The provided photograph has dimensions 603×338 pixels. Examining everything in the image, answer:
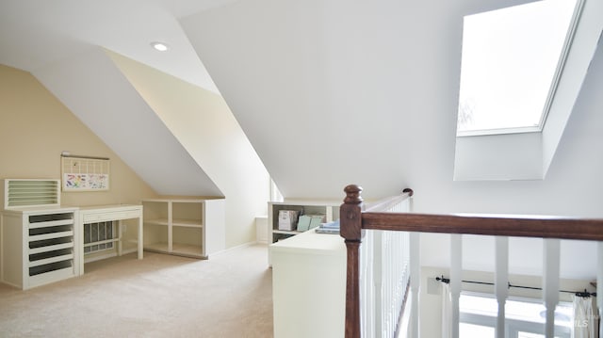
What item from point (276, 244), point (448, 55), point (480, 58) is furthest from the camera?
point (480, 58)

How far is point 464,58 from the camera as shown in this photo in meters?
2.54

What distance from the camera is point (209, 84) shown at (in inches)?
147

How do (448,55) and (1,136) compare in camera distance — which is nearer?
(448,55)

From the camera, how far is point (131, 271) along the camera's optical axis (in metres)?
3.38

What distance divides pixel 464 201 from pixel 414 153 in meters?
0.73

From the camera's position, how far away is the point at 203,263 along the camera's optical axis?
3.73 meters

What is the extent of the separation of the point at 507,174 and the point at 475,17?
1.37 metres

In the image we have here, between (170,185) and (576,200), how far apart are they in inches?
180

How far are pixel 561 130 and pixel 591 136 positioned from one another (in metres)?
0.21

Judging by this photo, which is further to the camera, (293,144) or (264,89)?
(293,144)

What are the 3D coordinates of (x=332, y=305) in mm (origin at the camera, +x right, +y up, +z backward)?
(125, -559, -1244)

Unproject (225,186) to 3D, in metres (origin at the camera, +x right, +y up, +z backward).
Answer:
(-1.06, -0.25, -4.23)

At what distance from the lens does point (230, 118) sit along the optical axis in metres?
4.41

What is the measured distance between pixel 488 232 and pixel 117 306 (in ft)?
8.96

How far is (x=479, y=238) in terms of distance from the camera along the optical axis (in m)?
2.98

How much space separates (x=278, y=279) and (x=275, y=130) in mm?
1881

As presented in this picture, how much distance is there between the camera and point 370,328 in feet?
3.87

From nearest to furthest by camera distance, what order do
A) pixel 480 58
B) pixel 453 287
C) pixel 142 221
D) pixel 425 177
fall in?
pixel 453 287
pixel 480 58
pixel 425 177
pixel 142 221

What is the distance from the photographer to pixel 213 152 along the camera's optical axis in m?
4.00

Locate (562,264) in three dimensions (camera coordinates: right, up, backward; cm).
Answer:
(241, -88, -281)

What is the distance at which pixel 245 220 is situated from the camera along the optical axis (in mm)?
4672

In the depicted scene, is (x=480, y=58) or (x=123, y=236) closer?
(x=480, y=58)
